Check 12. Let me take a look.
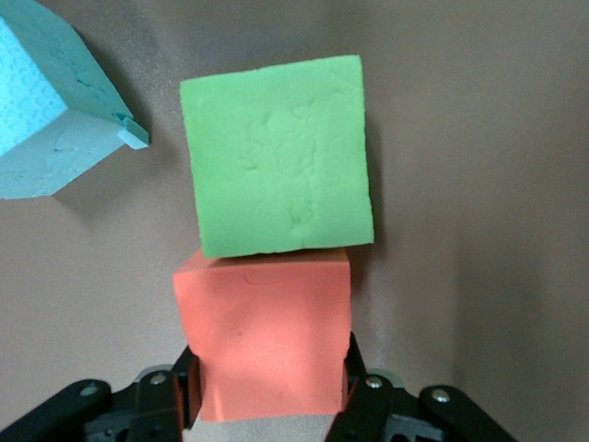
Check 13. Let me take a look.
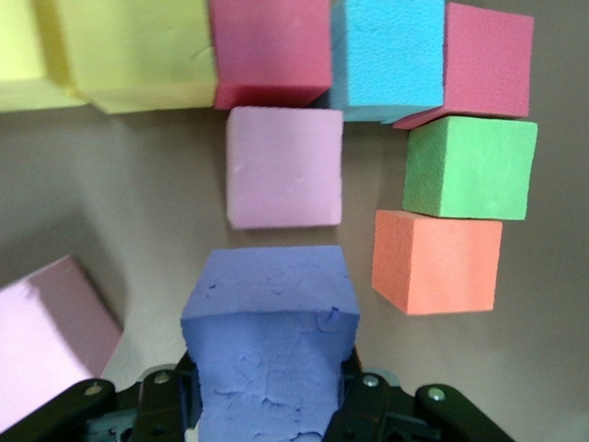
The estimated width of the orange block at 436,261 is eight centimetres.
